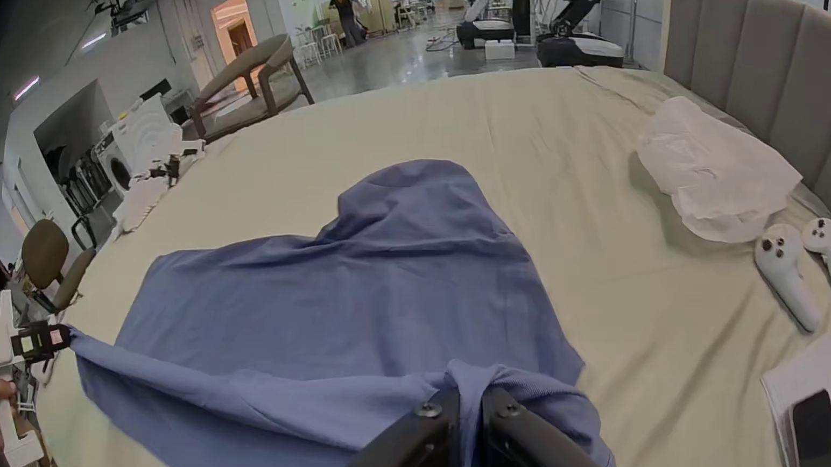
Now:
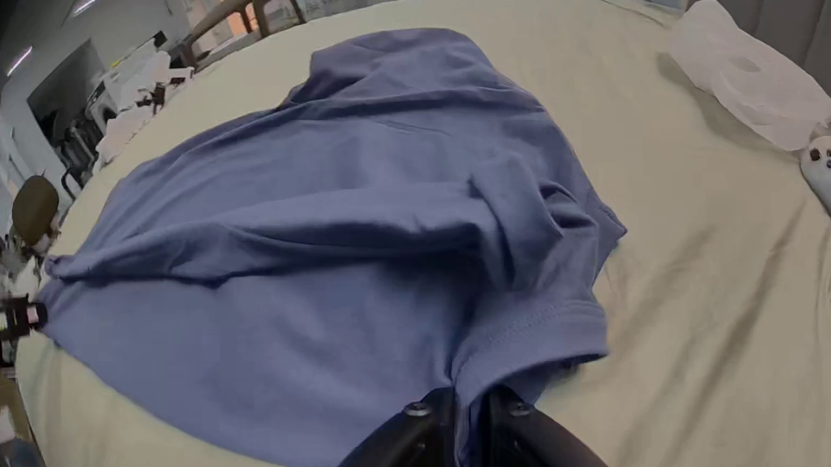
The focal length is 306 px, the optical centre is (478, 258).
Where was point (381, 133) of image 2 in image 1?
[407, 280]
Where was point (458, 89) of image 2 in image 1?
[461, 239]
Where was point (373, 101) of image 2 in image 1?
[395, 248]
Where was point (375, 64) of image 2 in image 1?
[391, 202]
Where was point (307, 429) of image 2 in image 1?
out of view
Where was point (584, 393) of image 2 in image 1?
hidden
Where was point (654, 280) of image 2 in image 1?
[600, 395]
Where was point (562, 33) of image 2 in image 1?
[547, 140]
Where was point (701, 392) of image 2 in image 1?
[628, 466]
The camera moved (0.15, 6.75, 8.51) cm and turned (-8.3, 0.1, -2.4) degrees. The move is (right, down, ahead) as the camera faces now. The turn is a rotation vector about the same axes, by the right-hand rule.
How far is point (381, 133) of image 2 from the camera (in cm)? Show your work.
In image 1: (407, 280)
Lens distortion: too large to triangulate
Estimated depth ≈ 20.4 cm
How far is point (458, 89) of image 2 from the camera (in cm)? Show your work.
In image 1: (461, 239)
Lens distortion: too large to triangulate
Estimated depth ≈ 21.5 cm
